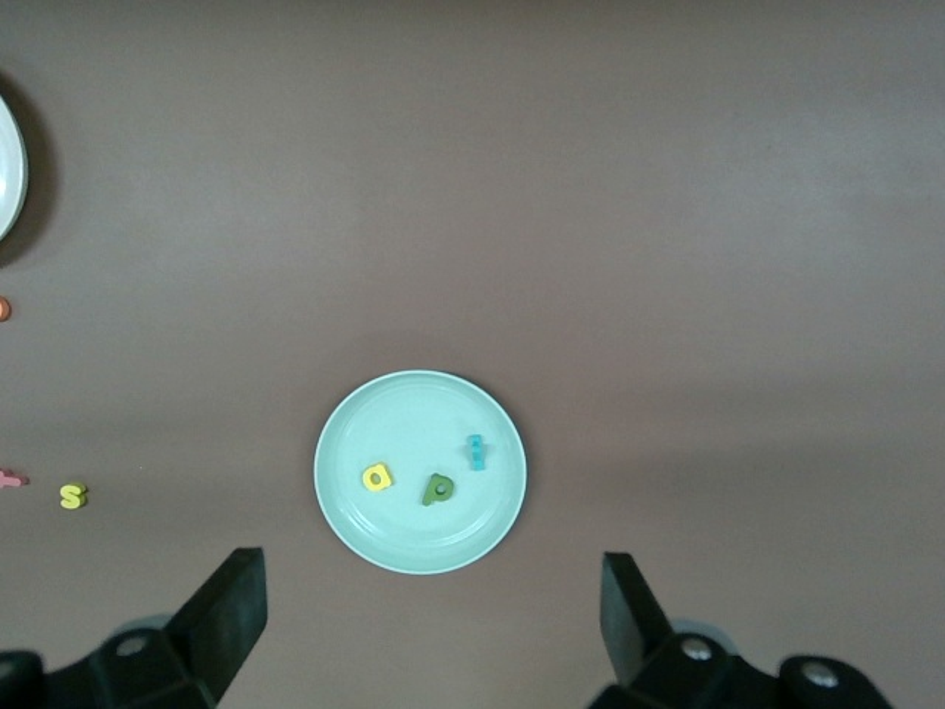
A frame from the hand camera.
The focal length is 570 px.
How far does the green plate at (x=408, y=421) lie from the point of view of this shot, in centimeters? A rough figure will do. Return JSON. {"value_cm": 55}
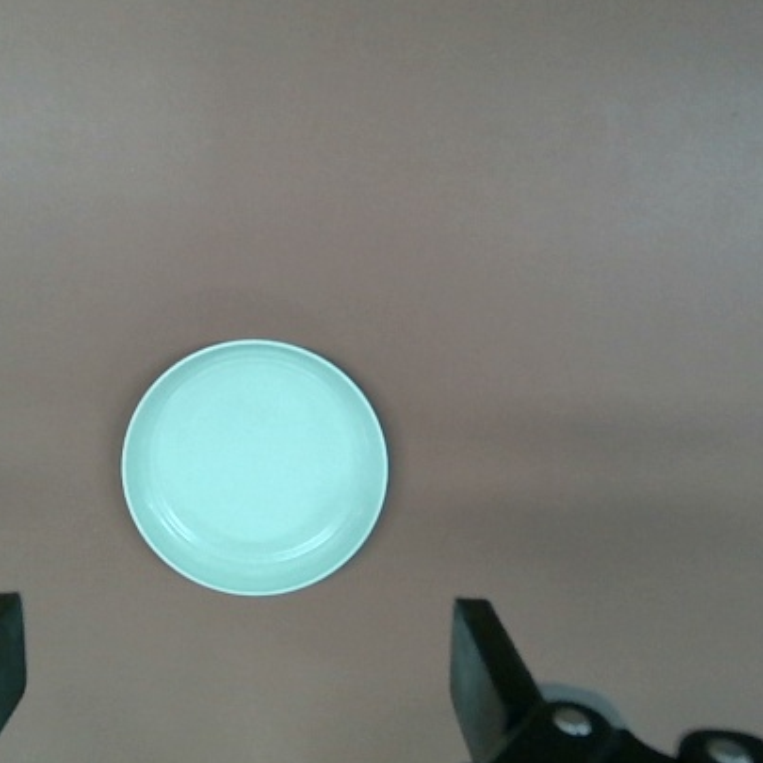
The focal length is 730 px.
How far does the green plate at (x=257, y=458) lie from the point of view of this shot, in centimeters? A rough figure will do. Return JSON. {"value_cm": 56}
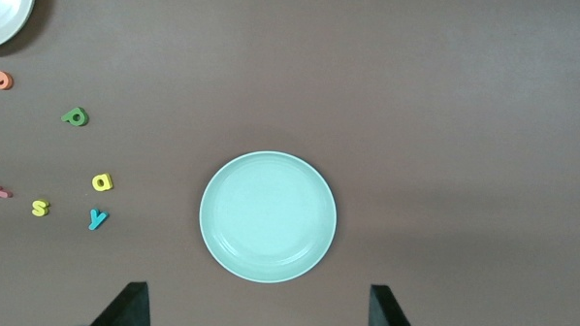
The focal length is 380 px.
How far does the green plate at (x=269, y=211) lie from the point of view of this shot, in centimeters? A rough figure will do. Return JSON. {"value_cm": 56}
